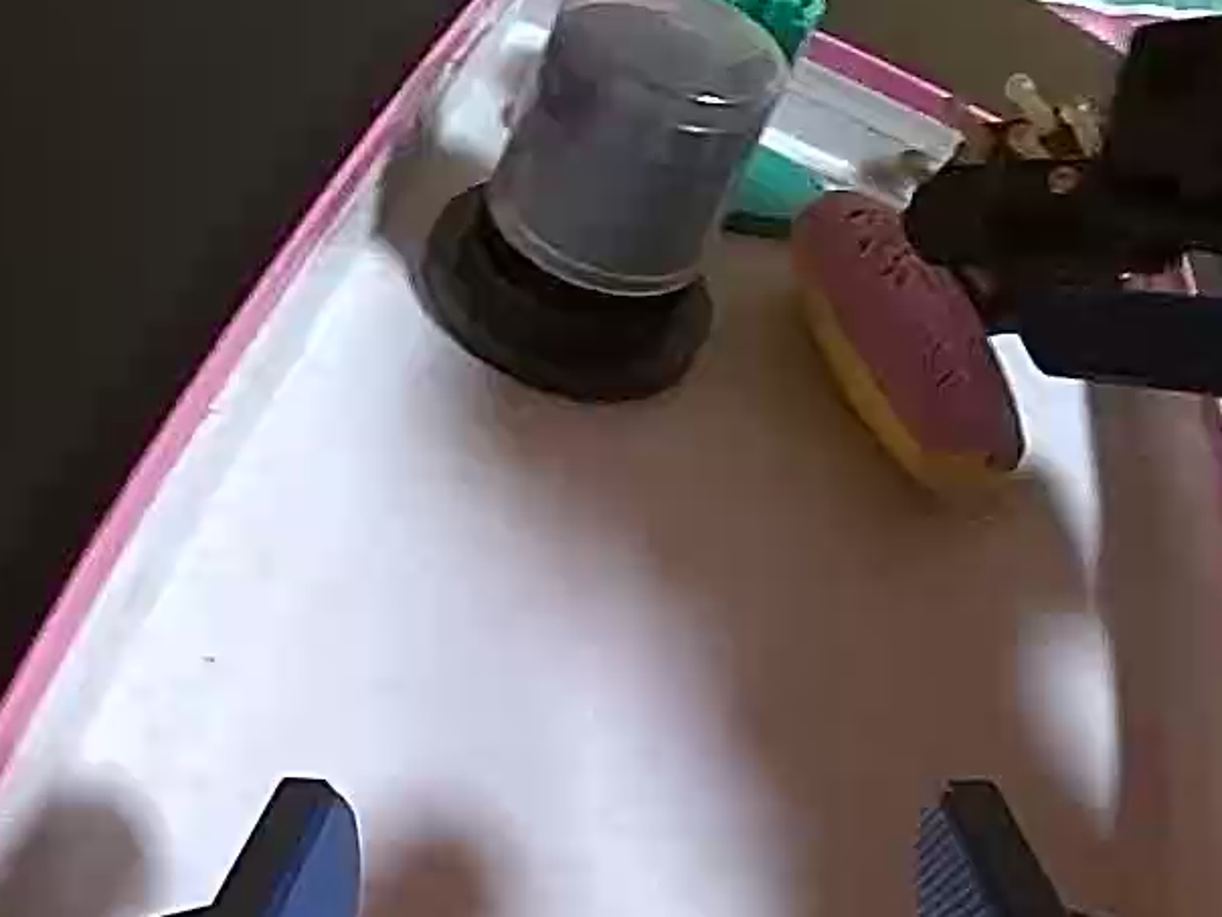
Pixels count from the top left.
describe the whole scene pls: The camera looks down into a white, pink-edged container with two blue and black gripper jaws at the bottom of the view. Toward the far end are a grey translucent cup-shaped object with a wide dark base, a reddish-pink and yellow oblong item, and some green material. A second dark gripper-like mechanism reaches in from the right, and shadows fall across the white surface.
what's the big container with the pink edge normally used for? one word Storage
Report the depth value at the pink-rimmed box near column 183, row 478. I need it in cm. No need to be exact. Approximately 17cm.
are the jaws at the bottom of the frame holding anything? No, they're open and empty.
How distant is the pink-rimmed box near column 183, row 478 from the object near column 907, row 357 (cm)? No need to be exact. Around 14cm, point to point.
